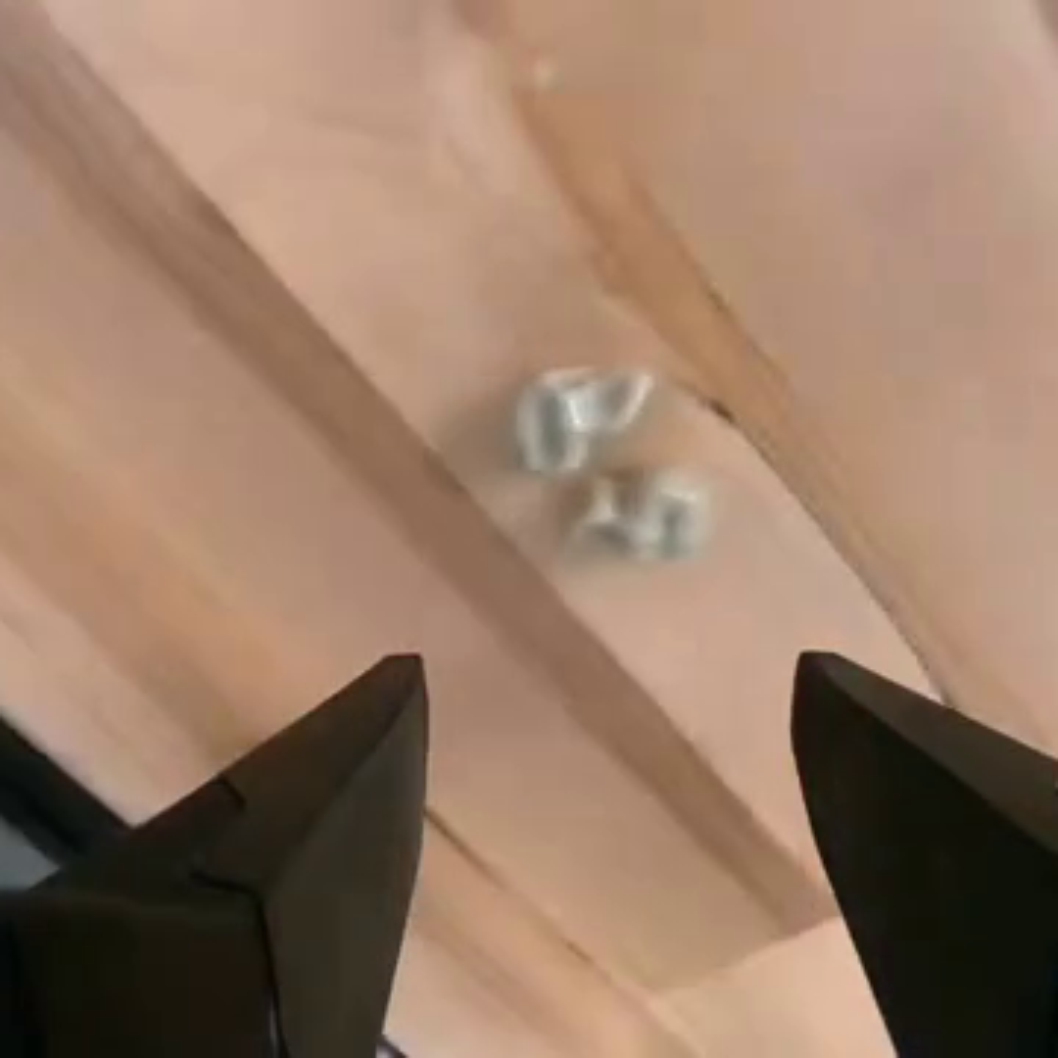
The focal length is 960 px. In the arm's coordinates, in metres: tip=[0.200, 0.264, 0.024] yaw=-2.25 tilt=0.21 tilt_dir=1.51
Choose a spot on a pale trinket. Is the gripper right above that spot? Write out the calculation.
Pale trinket: at (653, 518)
Going straight down, the gripper lands at: (647, 563)
Gap right in the image ≈ 0.001 m
Gap up in the image ≈ 0.007 m
Image right, in the arm's axes = (cos(yaw), sin(yaw)) = (cos(-2.25), sin(-2.25)) = (-0.628, -0.778)
Image up, in the arm's axes = (-sin(yaw), cos(yaw)) = (0.778, -0.628)
Move = gap right × image right + gap up × image up = 0.001 × (-0.628, -0.778) + 0.007 × (0.778, -0.628) = (0.005, -0.005) m
New position = tip + move = (0.200, 0.264) + (0.005, -0.005) = (0.205, 0.259) m
Distance to move = √(0.005² + (-0.005)²) = 0.007 m
Lined up (within 0.02 m)? 0.007 < 0.02, so yes
